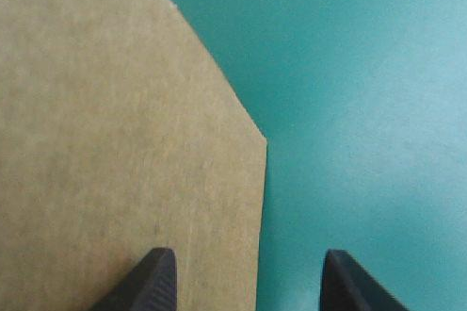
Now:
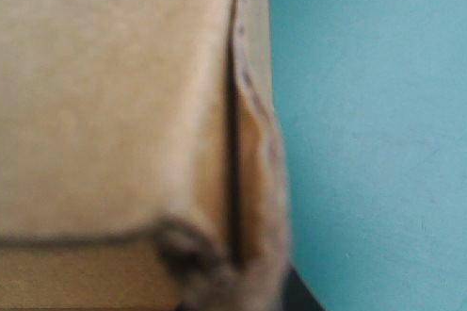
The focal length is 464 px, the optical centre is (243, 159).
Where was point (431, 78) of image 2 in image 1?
out of view
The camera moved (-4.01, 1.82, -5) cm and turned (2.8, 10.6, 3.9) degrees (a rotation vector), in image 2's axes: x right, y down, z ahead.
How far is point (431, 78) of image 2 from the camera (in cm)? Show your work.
Match in image 1: out of view, so can't triangulate
Depth ≈ 27.7 cm
